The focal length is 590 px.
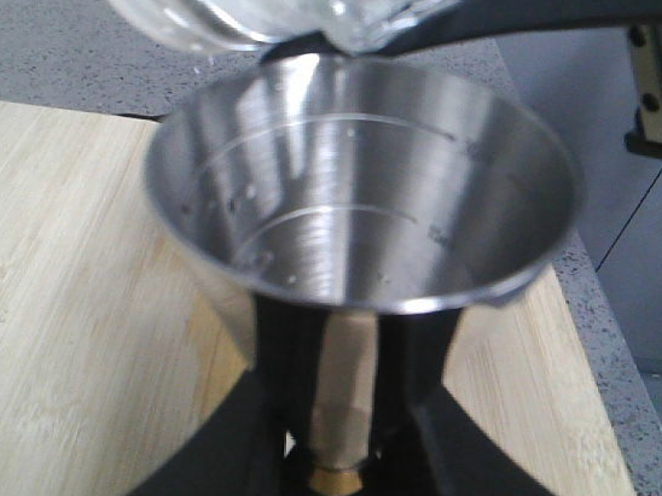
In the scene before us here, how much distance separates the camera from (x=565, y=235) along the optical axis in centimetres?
7.9

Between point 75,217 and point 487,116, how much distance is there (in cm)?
18.2

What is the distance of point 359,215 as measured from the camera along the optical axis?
0.388 feet

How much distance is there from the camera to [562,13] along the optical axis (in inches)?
3.39

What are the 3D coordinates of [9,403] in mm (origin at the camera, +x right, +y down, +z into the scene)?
(-92, 44, 175)

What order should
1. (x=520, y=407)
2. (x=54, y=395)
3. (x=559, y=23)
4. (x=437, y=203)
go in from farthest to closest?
(x=520, y=407) → (x=54, y=395) → (x=437, y=203) → (x=559, y=23)

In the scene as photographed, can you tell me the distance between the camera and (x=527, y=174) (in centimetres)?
9.1

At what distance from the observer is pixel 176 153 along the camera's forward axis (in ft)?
0.288

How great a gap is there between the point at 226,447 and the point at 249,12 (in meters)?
0.056

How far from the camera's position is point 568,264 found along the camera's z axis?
282 millimetres

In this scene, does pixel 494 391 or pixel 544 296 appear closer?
pixel 494 391

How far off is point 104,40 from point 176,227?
32.6 cm

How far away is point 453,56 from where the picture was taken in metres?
0.419

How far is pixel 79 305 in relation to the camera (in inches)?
7.92

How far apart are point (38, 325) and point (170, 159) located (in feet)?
0.438

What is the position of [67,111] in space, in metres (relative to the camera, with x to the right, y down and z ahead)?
(-0.122, -0.063, 0.276)

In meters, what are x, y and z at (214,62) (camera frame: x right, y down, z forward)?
(-0.071, -0.113, 0.359)

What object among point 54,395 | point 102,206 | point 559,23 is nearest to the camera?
point 559,23

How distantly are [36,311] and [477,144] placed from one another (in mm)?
161

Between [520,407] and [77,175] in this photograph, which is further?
[77,175]

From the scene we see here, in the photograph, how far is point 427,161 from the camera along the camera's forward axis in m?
0.105

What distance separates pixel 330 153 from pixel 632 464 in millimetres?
175

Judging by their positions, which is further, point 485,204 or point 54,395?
point 54,395
